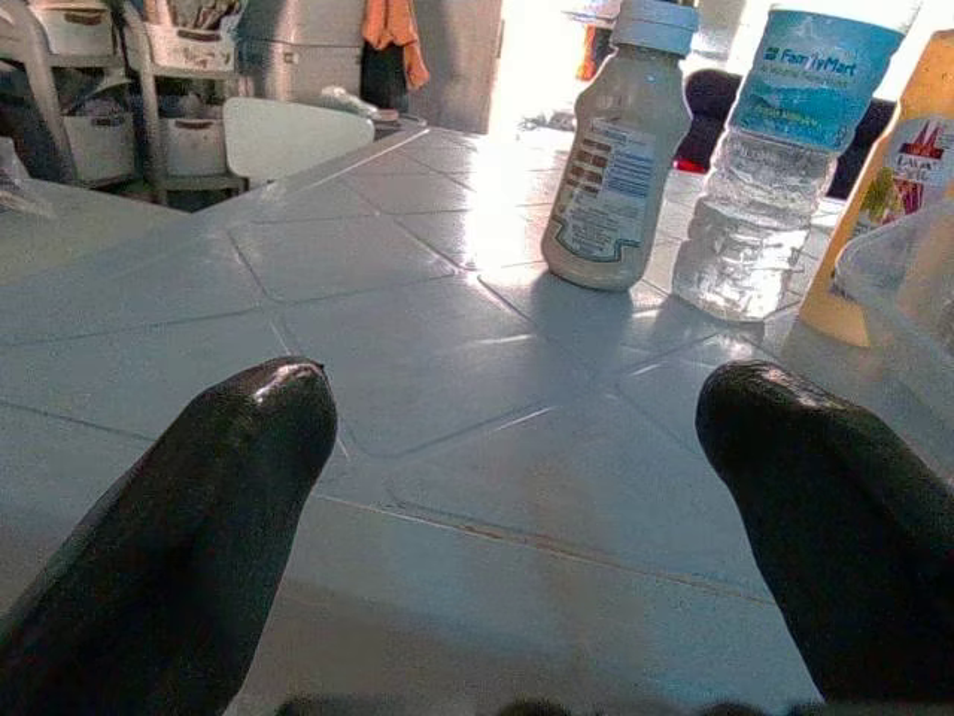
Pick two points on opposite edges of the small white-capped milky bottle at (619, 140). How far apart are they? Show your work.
True span: about 5.1 cm
Edges: (576, 127), (674, 157)
Span in the image = sqrt((674 - 576)^2 + (157 - 127)^2) = 102 px
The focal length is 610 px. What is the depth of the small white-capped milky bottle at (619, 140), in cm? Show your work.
Depth = focal length * true span / span in the image = 610 * 5.1 / 102 = 30.5 cm
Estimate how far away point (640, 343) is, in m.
0.278
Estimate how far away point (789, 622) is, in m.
0.080
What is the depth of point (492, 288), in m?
0.306
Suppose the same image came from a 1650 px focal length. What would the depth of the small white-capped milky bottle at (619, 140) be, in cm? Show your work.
Depth = focal length * true span / span in the image = 1650 * 5.1 / 102 = 82.5 cm
